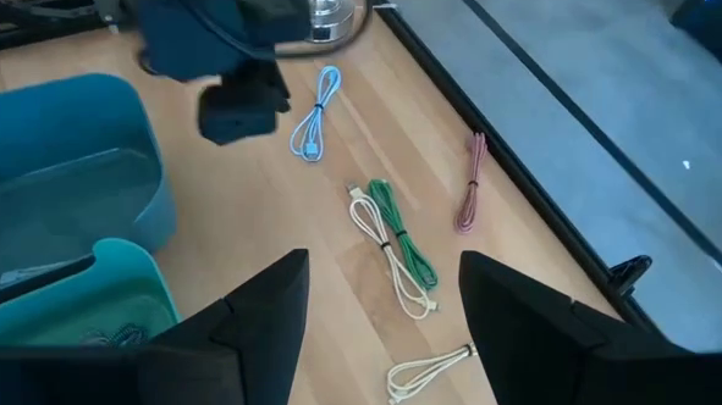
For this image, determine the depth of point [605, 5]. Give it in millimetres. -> about 2310 millimetres
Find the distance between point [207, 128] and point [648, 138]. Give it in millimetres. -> about 2194 millimetres
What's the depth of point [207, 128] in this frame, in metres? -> about 0.313 metres
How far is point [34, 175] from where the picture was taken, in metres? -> about 0.470 metres
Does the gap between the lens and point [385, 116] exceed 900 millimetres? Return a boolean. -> false
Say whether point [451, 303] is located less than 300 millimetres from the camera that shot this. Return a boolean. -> false
